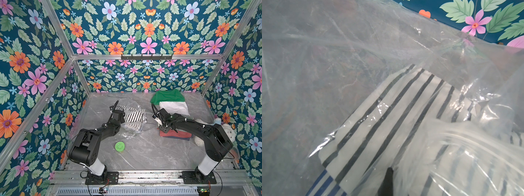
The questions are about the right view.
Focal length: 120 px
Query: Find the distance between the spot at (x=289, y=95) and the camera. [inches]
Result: The depth is 6.9 inches.
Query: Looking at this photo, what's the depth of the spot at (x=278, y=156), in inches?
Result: About 5.7 inches from the camera.
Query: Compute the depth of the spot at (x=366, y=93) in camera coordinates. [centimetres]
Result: 19.2 centimetres from the camera.
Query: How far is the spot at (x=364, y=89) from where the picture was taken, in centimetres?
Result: Around 19.5 centimetres.
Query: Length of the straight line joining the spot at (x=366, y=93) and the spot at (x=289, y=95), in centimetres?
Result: Just about 10.3 centimetres.
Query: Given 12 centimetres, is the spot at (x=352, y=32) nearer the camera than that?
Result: no
